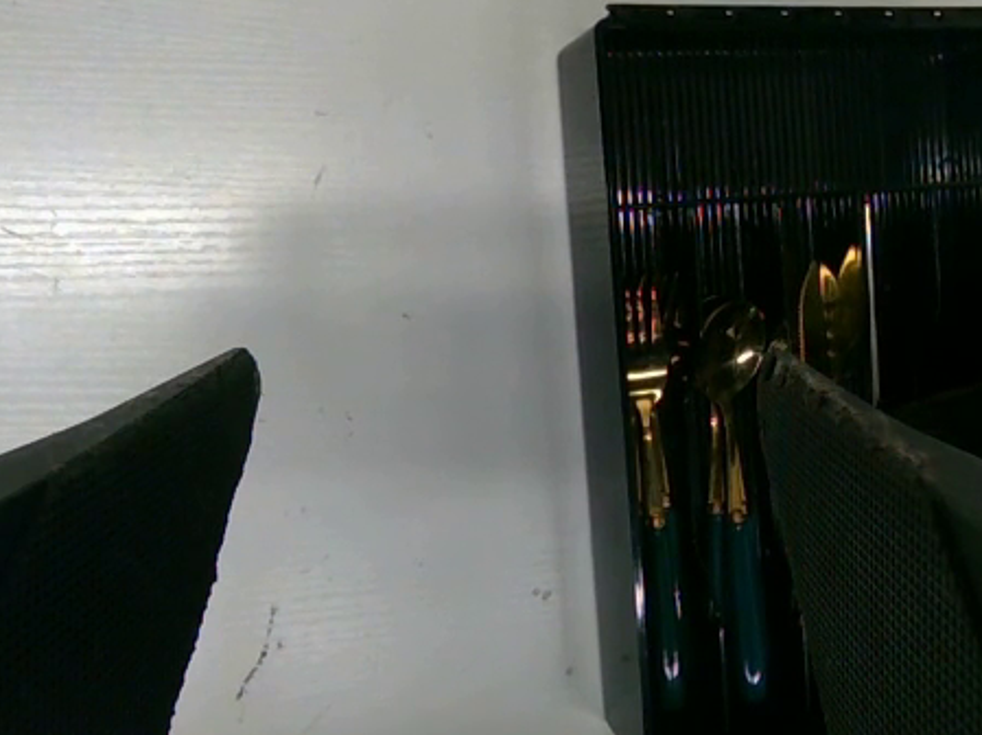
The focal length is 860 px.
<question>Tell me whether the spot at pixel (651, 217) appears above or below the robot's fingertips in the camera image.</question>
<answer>above</answer>
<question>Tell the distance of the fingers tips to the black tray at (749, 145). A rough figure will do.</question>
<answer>about 29 cm</answer>
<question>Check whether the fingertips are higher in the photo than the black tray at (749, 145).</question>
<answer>no</answer>
